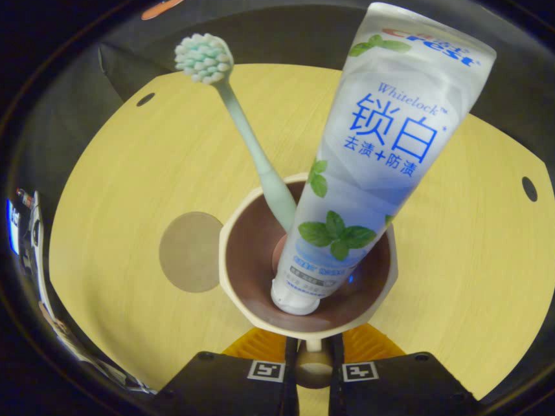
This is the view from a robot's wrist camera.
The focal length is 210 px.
Q: So which is further, pixel x=161, y=209 or pixel x=304, y=77?
A: Pixel x=304, y=77
Q: What's the camera-distance offset of pixel x=241, y=182 beyond pixel x=234, y=292? (Unit: millimetres) Roughly is fine.
A: 136 mm
Q: how far pixel x=462, y=261 from pixel x=217, y=231
(Unit: millimetres) Roughly is fine.
A: 275 mm
Q: Pixel x=462, y=261: less than 91 mm from camera? Yes or no?
A: No
Q: Estimate, in the real 3D scene, the distance from pixel x=234, y=292 to pixel x=241, y=182. (Unit: millimetres) Roughly is fine.
A: 158 mm
Q: depth from camera for pixel x=217, y=231
(Unit: millimetres) Roughly is fine.
A: 212 mm
Q: What's the distance to pixel x=164, y=293 from the camera position? (Unit: millimetres) Roughly is fine.
A: 197 mm
Q: Pixel x=161, y=209 is how far from pixel x=164, y=293? (Unit: millimetres) Roughly is fine.
A: 113 mm
